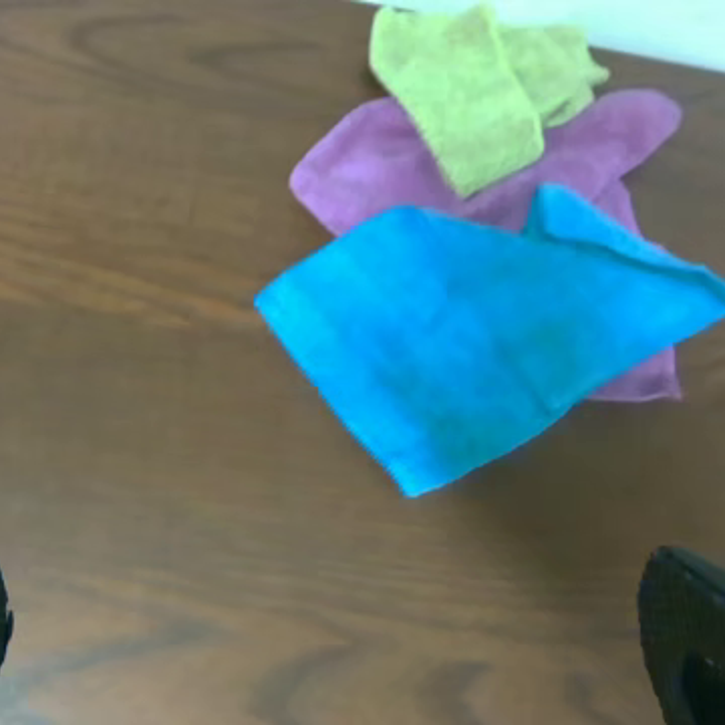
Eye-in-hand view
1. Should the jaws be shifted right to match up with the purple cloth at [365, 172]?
Yes.
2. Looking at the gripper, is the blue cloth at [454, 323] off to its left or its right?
Right.
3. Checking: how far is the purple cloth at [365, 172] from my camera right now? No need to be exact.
48cm.
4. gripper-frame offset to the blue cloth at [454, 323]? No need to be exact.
Right 9cm, then down 8cm, then forward 33cm.
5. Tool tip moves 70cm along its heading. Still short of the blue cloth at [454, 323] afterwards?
No.
